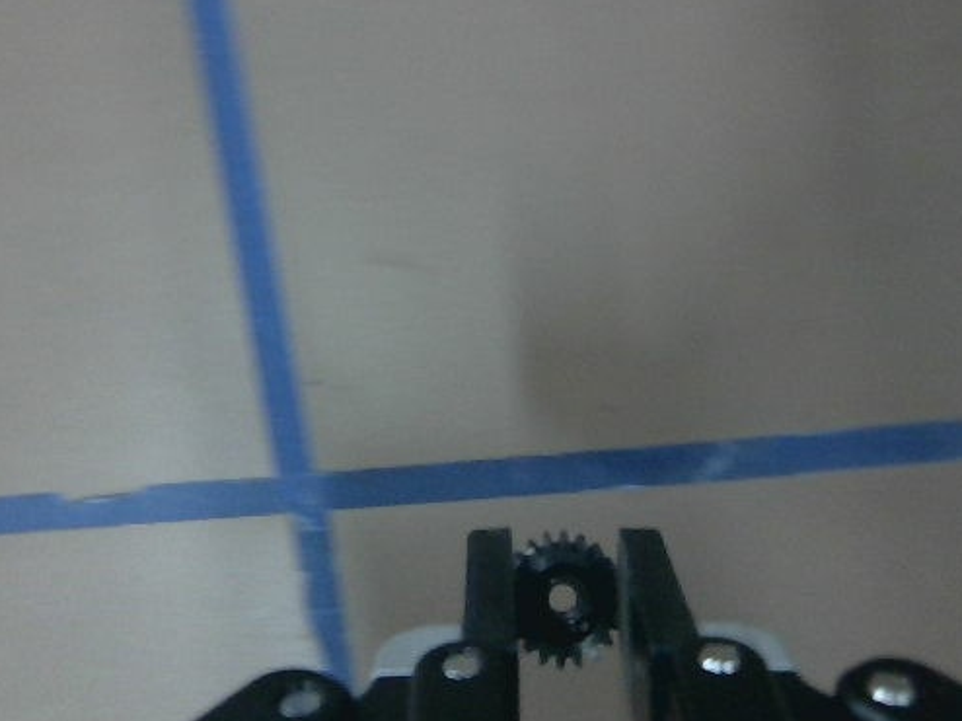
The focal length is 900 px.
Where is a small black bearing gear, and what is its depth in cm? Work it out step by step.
Position in the image: (563, 577)
Endpoints: (566, 534), (566, 659)
Apparent span = 659 - 534 = 125 px
Real span ~ 2.0 cm
Depth = focal length * real span / apparent span = 900 * 2.0 / 125 = 14.4 cm
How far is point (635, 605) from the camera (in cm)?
13.2
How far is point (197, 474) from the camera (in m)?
0.230
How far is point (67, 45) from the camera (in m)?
0.223
